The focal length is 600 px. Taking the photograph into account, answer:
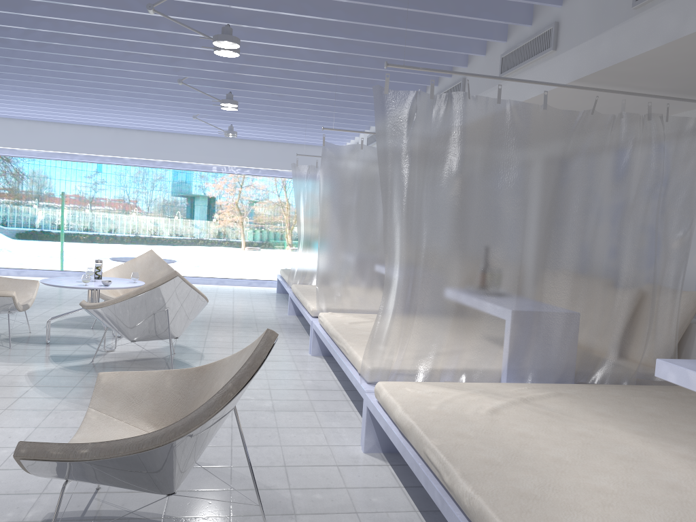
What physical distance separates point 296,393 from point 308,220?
362 centimetres

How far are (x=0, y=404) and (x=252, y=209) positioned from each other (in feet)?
28.0

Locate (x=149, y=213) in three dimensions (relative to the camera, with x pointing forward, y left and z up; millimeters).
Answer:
(11457, 3766, 911)

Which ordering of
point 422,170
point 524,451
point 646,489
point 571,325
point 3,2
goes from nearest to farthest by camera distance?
point 646,489, point 524,451, point 422,170, point 571,325, point 3,2

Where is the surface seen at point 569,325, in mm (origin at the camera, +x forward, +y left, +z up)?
(3305, -1217, -352)

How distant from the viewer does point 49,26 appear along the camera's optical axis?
449 cm

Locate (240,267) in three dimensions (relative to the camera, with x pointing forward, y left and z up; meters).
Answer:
(11.84, 2.12, -0.13)

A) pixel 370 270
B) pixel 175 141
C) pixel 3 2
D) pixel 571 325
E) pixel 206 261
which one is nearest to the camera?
pixel 571 325

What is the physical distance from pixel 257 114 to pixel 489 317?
517cm

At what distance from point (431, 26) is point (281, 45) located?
1.17m

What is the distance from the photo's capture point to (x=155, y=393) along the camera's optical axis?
2514 millimetres

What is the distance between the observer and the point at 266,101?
270 inches

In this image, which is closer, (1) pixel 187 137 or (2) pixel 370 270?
(2) pixel 370 270

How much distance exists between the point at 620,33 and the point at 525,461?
6.70 ft

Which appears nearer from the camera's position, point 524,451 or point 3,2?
point 524,451

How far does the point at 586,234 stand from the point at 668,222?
567 millimetres

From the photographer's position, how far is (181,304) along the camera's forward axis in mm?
4395

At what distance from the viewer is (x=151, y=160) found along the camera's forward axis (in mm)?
9838

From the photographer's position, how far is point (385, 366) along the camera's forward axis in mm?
3117

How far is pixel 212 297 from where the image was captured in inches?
338

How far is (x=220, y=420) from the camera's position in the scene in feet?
6.55

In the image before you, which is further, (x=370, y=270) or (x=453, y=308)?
(x=370, y=270)

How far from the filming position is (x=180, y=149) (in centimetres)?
977
